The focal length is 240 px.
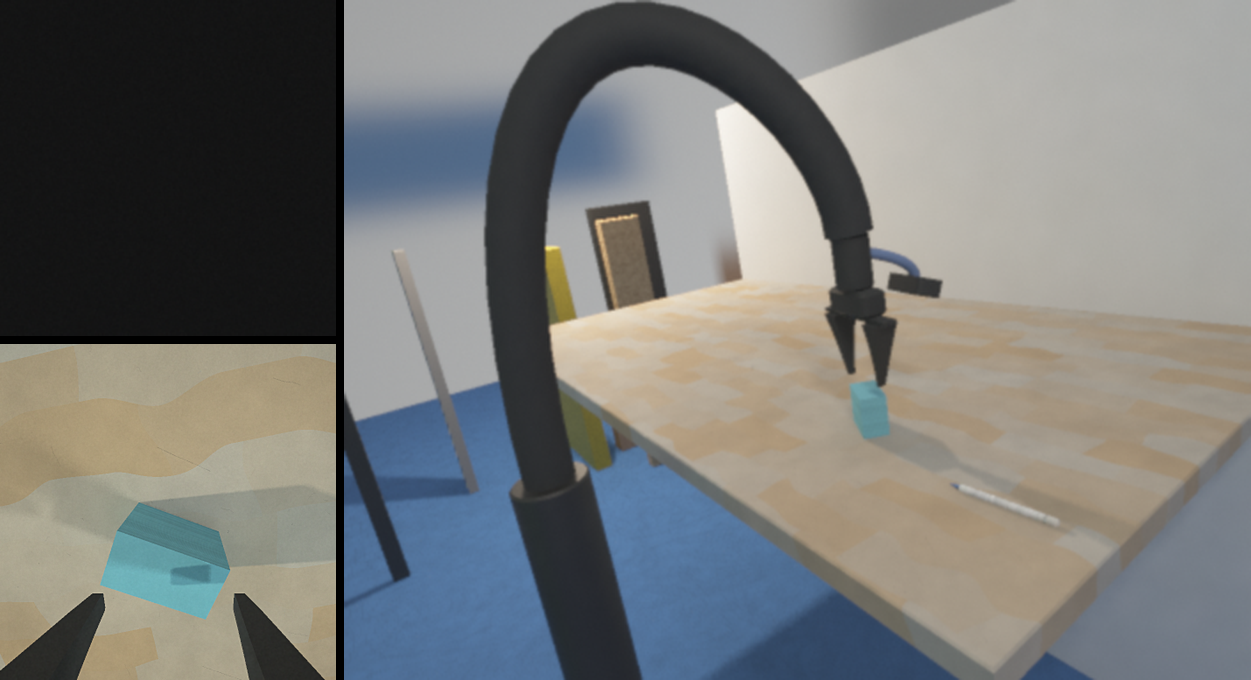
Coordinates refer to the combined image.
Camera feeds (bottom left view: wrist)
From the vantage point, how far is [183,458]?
0.157 metres

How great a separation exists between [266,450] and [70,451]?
5.09 inches

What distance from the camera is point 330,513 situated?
0.159 m

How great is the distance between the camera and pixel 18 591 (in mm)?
202

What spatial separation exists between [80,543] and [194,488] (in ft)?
0.311

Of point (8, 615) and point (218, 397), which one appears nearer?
point (218, 397)

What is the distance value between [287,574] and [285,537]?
3.1 centimetres

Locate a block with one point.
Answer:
[167, 561]

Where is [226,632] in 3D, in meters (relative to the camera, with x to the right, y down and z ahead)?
(0.049, 0.102, 0.198)

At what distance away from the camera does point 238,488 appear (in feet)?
0.523

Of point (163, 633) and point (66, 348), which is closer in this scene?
point (66, 348)

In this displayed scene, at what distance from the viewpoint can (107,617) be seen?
203mm

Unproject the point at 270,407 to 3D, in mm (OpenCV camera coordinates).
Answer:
(64, -65, 142)

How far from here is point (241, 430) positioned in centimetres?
14.8

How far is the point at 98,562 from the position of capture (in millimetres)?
187

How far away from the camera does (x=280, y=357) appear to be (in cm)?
13.4

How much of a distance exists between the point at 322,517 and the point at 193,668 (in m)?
0.170
